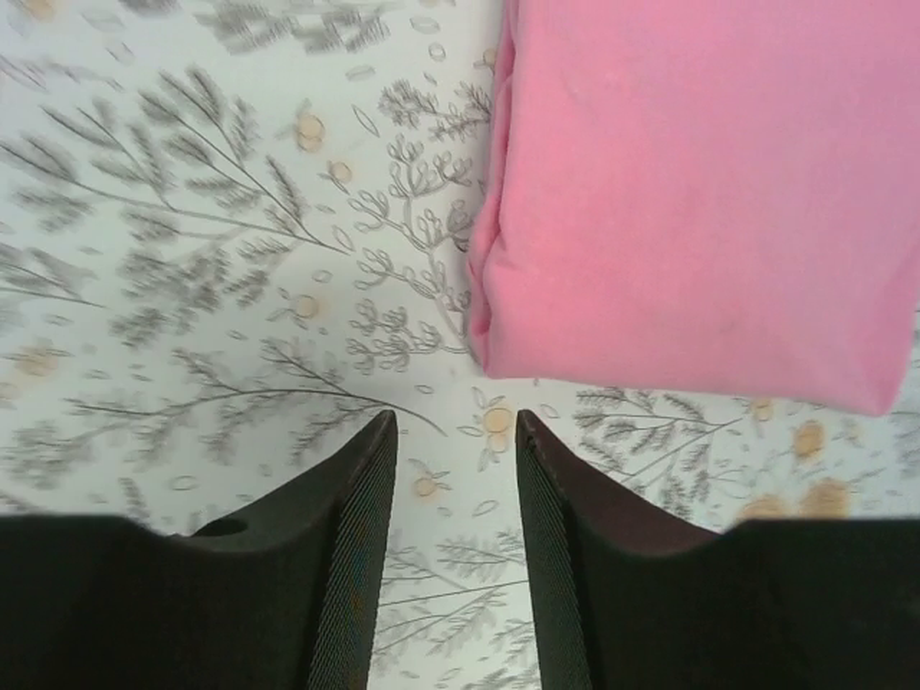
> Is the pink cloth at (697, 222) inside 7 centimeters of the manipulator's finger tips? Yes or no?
No
